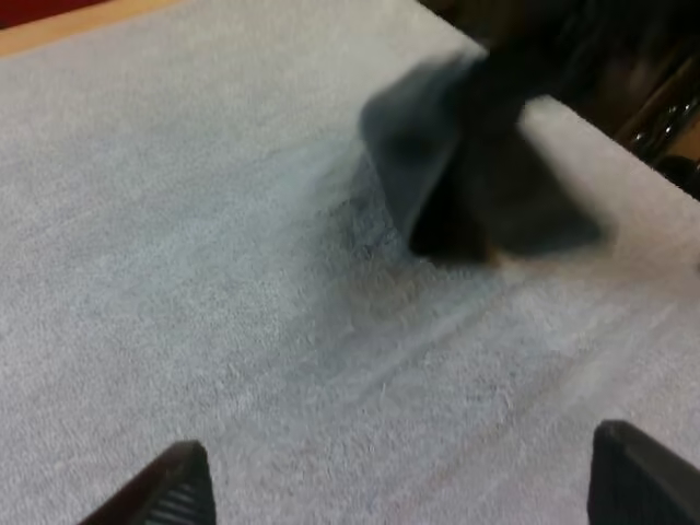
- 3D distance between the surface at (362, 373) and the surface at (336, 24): 0.392 meters
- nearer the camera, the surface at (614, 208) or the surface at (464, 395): the surface at (464, 395)
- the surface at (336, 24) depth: 0.671 meters
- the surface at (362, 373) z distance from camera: 0.441 meters
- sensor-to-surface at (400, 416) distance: 0.428 meters
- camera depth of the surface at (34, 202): 0.462 meters
